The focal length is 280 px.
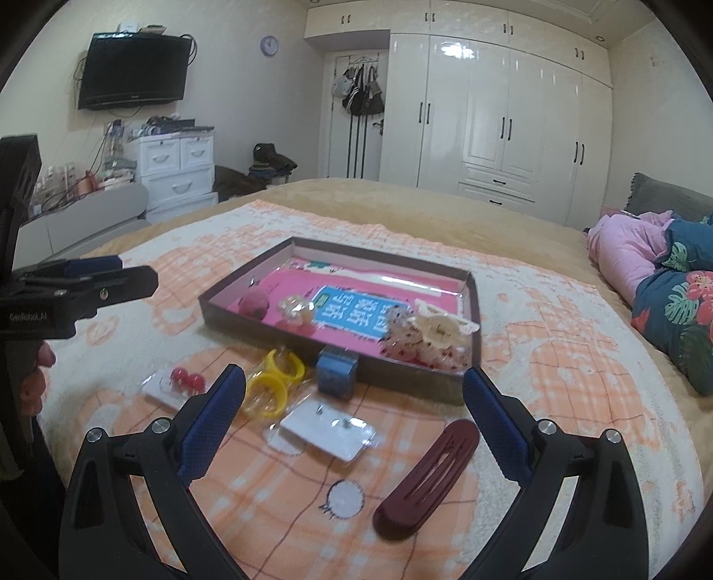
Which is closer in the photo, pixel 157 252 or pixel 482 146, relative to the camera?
pixel 157 252

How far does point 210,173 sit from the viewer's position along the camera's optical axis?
1.461 metres

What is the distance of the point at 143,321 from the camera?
0.890 feet

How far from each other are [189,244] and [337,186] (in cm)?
96.9

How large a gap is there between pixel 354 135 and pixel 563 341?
131.31 inches

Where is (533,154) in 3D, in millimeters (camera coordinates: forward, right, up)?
(1911, 1677, 1302)

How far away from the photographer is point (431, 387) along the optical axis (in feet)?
0.727

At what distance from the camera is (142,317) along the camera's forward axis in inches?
10.90

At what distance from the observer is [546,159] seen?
1.874m

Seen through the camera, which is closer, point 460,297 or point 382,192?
point 460,297

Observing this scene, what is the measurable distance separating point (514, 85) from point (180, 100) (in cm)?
276.9

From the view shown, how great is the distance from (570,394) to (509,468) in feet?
0.833

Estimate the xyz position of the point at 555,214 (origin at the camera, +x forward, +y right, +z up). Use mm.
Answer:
(2052, 1958, 763)

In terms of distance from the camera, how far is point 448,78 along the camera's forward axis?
74.19 inches

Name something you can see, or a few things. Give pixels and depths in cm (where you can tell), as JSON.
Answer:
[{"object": "shallow dark box", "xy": [276, 333], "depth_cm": 24.9}, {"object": "maroon hair clip", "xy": [428, 475], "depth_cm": 15.9}, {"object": "small blue box", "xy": [338, 373], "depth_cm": 20.9}, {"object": "wall television", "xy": [134, 72]}, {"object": "white card", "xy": [187, 380], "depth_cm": 19.0}, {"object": "stud earring card", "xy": [325, 428], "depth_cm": 18.5}]

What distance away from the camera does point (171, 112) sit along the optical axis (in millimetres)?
1243

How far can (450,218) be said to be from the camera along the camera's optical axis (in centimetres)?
90.1

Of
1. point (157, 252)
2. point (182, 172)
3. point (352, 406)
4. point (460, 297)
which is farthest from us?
point (182, 172)
